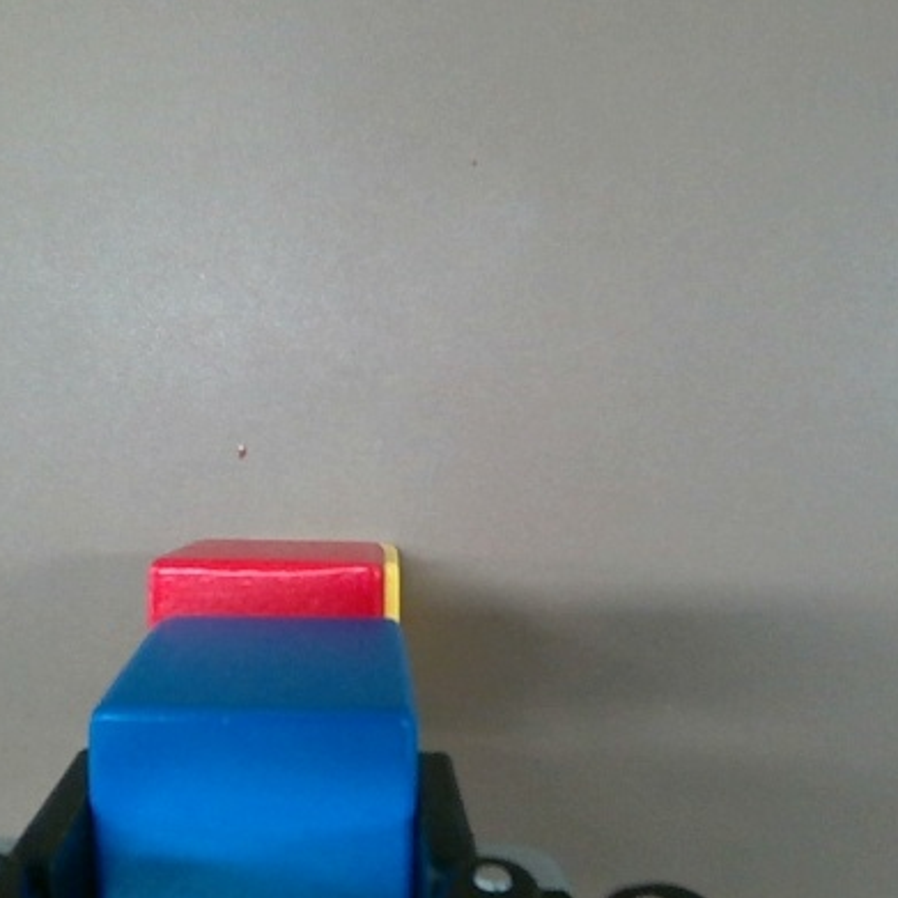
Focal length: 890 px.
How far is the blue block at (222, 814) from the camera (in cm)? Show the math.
True span ≈ 5.0 cm
Edges: (95, 814), (414, 814)
Apparent span = 414 - 95 = 319 px
Depth = focal length · true span / apparent span = 890 · 5.0 / 319 = 13.9 cm
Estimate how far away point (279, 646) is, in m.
0.167
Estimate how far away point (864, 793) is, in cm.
27.1
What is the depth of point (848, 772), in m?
0.271
